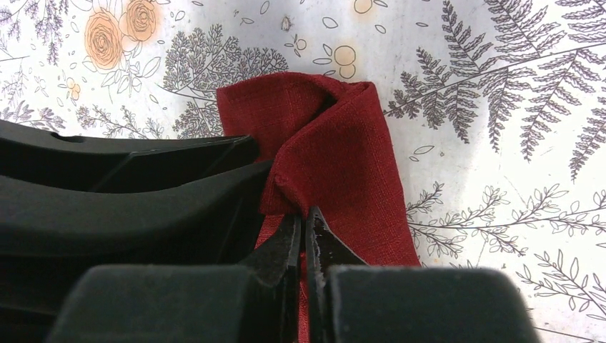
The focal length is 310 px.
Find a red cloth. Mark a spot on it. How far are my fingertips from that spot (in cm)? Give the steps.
Where the fingertips would meet: pixel (304, 213), depth ~ 14.9 cm
Red cloth: pixel (310, 116), depth ~ 14.9 cm
Ahead = object depth - fingertip depth = 14.9 - 14.9 = 0.0 cm
Right of the fingertips ~ 0.3 cm
Down from the fingertips ~ -4.7 cm
Straight-line distance = sqrt(ahead**2 + right**2 + down**2) = sqrt(0.0**2 + 0.3**2 + (-4.7)**2) = 4.7 cm
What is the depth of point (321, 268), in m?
0.076
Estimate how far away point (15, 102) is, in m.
0.274
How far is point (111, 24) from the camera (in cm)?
21.0
